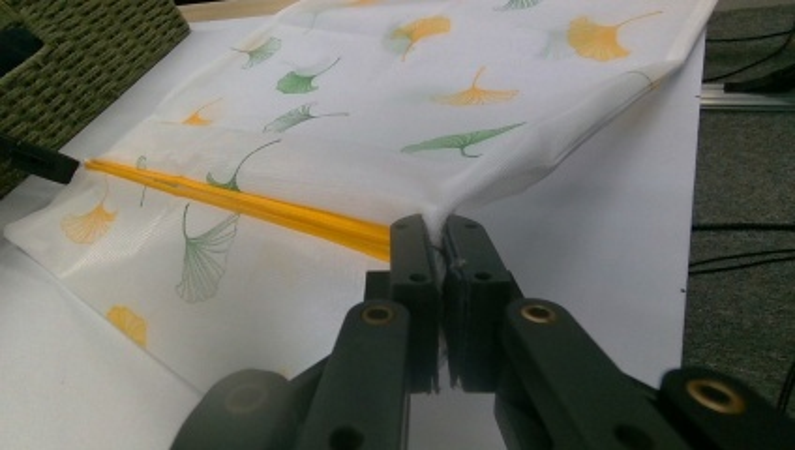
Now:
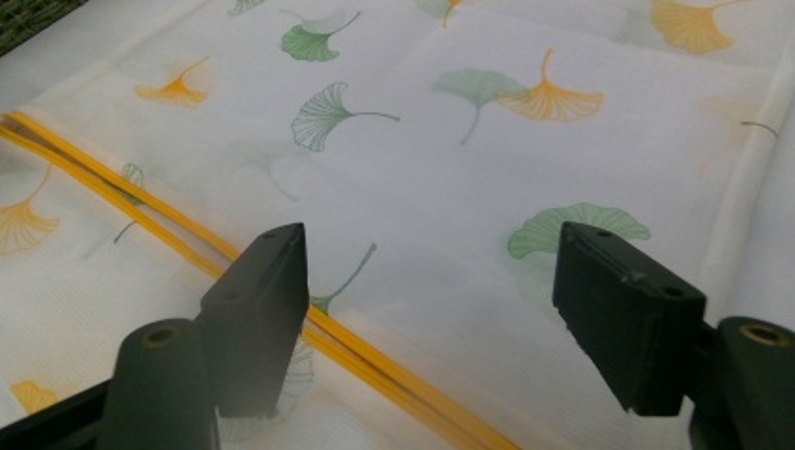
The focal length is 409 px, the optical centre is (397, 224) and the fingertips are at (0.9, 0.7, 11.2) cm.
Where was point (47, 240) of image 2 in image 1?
[113, 225]
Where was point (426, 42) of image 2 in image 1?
[386, 72]
